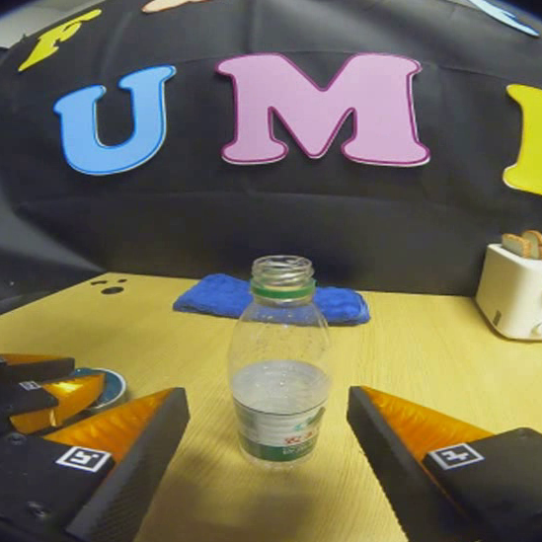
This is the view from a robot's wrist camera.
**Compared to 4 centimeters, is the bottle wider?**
yes

